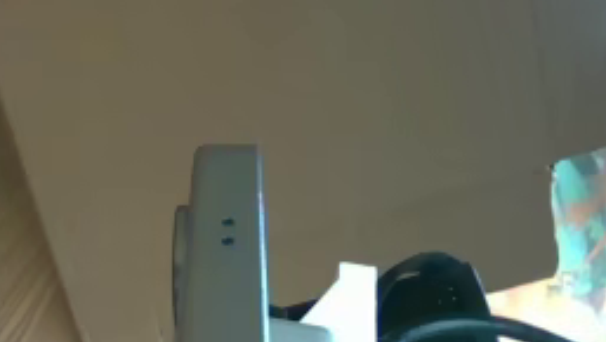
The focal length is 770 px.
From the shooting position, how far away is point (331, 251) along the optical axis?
100.6 cm

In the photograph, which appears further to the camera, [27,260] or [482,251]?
[482,251]

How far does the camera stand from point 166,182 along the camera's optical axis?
97.7 cm

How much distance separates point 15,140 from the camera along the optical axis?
95.9 cm

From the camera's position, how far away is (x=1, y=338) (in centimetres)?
78.8

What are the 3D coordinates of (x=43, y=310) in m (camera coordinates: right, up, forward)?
(-0.325, -0.173, 0.918)

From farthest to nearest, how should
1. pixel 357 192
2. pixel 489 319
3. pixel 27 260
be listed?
pixel 357 192 > pixel 27 260 > pixel 489 319

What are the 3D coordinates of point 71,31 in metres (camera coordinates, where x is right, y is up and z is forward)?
(-0.282, 0.167, 0.929)

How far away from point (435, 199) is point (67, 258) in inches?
19.28

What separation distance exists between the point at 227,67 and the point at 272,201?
178 millimetres

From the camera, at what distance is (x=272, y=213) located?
0.99 metres

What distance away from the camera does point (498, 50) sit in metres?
0.96

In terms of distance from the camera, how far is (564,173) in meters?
2.55

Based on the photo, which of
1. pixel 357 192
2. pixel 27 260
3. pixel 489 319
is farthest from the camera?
pixel 357 192

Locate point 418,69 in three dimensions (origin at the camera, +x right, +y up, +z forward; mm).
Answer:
(136, 119, 957)

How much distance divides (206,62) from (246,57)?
49 mm

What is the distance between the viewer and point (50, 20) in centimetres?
92.6

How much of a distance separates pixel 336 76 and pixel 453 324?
27.74 inches

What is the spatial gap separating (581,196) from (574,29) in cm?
172.8

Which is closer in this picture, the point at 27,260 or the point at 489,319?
the point at 489,319

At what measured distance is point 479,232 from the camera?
1009 mm

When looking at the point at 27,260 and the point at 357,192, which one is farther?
the point at 357,192

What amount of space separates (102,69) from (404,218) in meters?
0.42
